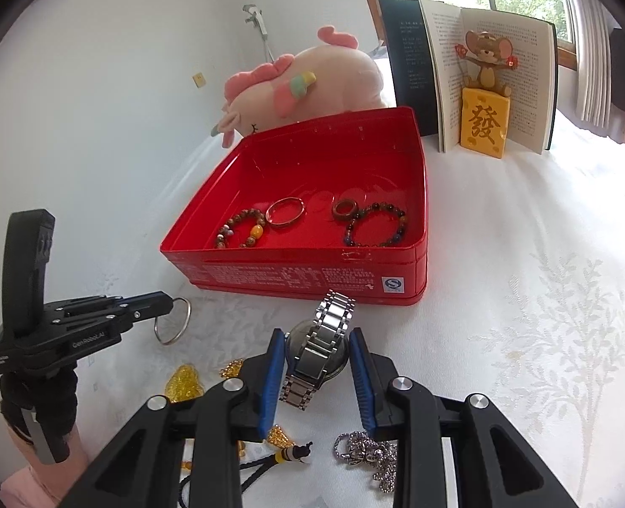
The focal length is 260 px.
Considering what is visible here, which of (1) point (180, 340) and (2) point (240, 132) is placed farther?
(2) point (240, 132)

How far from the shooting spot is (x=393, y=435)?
5.9 cm

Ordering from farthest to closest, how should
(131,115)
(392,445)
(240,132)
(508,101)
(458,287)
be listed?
(131,115) > (240,132) > (508,101) > (458,287) > (392,445)

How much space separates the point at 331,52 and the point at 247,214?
298mm

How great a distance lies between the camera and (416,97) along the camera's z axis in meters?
0.285

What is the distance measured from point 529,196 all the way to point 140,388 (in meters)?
0.479

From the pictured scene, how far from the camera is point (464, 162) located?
27.1 centimetres

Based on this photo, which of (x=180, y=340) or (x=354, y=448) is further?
(x=180, y=340)

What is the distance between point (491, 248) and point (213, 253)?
0.778 feet

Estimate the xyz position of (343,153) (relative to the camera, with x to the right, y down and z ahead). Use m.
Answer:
(0.043, -0.141, 0.343)

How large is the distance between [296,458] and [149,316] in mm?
158

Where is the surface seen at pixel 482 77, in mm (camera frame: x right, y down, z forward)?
(212, -229, 216)

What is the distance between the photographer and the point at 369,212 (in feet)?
0.850

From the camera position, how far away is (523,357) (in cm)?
12.5

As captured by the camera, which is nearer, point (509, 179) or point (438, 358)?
point (438, 358)

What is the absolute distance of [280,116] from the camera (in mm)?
357

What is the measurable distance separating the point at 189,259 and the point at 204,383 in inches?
4.48

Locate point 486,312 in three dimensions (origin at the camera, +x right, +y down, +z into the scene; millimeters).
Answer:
(130, 42, 158)

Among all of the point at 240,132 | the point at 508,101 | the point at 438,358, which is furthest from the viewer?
the point at 240,132

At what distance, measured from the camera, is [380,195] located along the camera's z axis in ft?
0.903

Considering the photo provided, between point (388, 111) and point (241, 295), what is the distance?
0.273 m

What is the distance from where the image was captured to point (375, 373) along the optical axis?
8.0 cm

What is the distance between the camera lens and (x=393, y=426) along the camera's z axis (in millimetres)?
58
